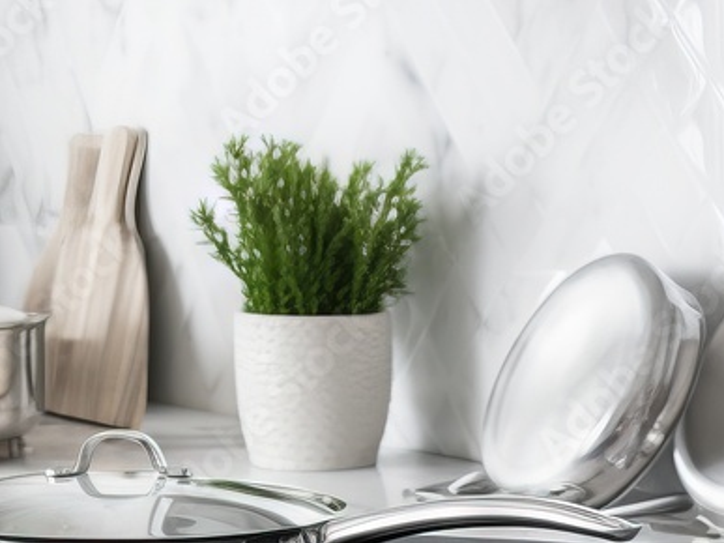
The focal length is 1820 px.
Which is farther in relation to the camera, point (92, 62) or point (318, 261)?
point (92, 62)

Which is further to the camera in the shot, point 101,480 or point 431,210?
point 431,210

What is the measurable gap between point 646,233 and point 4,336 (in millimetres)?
612

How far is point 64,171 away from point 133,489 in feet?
3.96

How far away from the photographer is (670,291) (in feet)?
4.36

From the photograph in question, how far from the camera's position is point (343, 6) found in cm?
177

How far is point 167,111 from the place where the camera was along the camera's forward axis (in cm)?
201

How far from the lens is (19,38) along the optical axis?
7.41 ft

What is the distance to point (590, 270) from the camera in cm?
142

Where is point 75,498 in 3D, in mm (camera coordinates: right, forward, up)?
(-157, 999, -125)

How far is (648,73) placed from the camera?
4.79ft

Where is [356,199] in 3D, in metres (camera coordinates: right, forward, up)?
(0.00, 1.59, 0.06)

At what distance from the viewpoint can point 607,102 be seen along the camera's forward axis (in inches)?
58.9

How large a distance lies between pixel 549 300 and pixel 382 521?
0.57 m

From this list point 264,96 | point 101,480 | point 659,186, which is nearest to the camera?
point 101,480

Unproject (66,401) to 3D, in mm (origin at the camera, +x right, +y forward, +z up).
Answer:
(-320, 1987, -141)

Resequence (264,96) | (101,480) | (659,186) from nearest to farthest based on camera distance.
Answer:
1. (101,480)
2. (659,186)
3. (264,96)

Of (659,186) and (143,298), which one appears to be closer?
(659,186)

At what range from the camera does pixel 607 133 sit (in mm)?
1498

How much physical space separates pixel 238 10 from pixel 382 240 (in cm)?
43

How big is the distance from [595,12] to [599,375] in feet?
1.10

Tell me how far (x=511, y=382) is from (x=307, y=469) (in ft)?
0.80

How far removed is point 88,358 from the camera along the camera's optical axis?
197 centimetres
